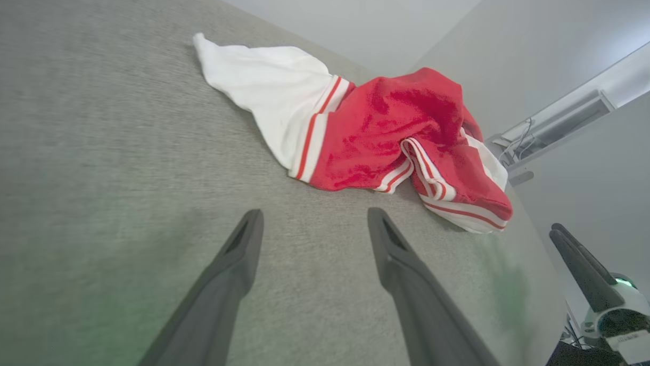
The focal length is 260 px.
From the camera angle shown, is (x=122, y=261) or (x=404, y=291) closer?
(x=404, y=291)

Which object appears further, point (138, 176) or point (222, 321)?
point (138, 176)

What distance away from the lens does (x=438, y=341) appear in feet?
0.19

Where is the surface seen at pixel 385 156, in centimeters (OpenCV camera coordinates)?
(5.6, -2.4, 24.3)

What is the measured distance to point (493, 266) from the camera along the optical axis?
335mm

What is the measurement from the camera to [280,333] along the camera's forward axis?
14.5cm

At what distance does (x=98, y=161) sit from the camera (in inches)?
4.96

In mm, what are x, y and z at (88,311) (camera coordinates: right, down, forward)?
(-97, 53, 102)

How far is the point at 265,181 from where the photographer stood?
0.590ft

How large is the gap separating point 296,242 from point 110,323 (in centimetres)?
10.1

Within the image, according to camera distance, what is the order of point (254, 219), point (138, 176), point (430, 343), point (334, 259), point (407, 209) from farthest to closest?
point (407, 209), point (334, 259), point (138, 176), point (254, 219), point (430, 343)

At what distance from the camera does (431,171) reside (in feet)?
0.80

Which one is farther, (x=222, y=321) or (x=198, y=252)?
(x=198, y=252)

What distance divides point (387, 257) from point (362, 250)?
0.422 ft

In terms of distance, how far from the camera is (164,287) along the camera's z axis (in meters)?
0.12

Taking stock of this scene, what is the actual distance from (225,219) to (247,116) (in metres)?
0.09

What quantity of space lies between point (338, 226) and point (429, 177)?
4.15 inches

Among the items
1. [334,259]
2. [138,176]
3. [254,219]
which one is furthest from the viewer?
[334,259]

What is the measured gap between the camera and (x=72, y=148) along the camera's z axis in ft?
0.40

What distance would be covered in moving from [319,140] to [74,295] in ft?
0.52

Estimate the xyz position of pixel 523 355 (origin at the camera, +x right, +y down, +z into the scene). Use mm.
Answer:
(230, 201, 302)

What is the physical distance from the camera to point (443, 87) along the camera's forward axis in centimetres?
26.2

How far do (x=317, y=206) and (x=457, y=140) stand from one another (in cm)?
18.1
